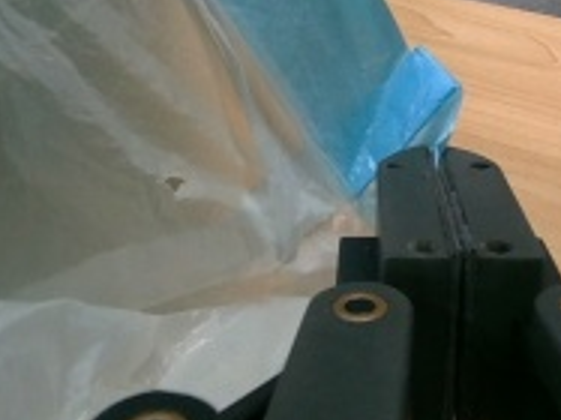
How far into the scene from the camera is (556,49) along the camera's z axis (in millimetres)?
365

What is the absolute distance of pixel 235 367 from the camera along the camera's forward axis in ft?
0.74

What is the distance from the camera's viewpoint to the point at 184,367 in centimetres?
22.7

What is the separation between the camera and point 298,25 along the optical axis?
15.6 cm

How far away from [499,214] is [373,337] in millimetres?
31

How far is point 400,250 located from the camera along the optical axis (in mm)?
79

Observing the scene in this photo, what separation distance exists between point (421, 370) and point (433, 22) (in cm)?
37.2

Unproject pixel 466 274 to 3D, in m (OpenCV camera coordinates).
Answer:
(0.023, 0.008, 0.077)

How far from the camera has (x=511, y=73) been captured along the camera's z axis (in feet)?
1.17

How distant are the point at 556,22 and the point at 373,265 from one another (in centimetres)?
36.1

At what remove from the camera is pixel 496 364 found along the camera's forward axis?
0.08 metres

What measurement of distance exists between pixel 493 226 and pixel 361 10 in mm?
93

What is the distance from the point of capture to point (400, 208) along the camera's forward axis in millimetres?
89

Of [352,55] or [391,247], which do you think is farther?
[352,55]

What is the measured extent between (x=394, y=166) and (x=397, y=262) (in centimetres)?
3.3

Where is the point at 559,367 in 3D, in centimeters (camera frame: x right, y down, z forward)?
(2.7, 1.5, 6.1)

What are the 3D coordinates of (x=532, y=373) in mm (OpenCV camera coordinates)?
(28, 18, 70)

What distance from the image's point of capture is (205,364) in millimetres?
227

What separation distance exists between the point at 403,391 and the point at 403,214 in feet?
0.11
